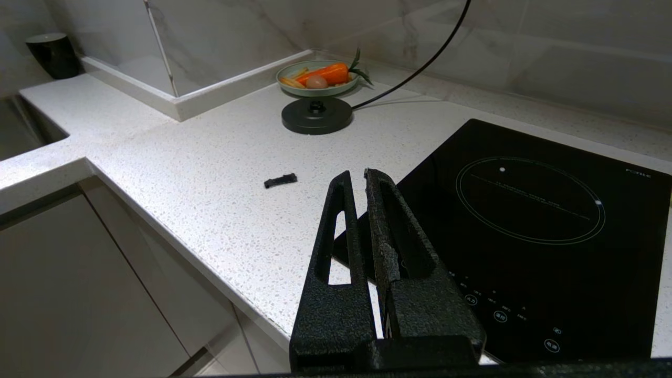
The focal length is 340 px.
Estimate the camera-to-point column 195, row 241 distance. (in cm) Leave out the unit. 42.9
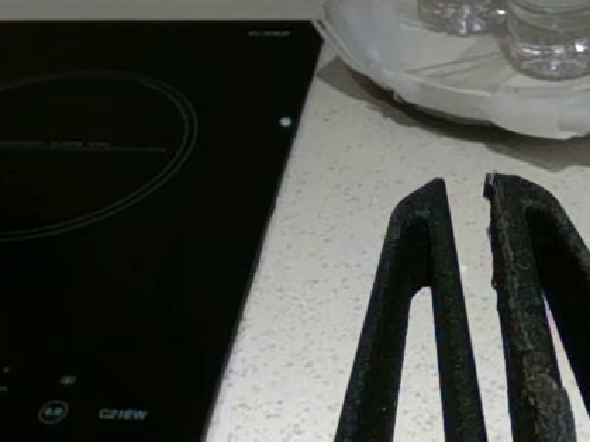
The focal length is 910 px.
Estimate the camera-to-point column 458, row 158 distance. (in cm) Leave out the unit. 53.9
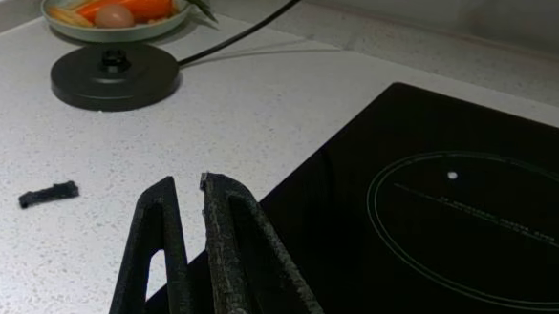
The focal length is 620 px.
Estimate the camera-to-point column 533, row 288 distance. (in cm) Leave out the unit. 45.4
